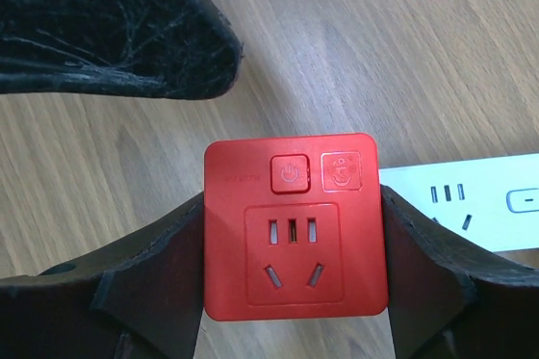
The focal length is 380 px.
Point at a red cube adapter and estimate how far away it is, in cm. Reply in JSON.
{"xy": [295, 245], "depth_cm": 12.2}
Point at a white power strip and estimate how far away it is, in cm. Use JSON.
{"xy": [537, 200], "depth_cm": 17.6}
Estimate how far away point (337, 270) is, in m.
0.121
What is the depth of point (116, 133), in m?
0.224
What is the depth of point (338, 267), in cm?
12.1
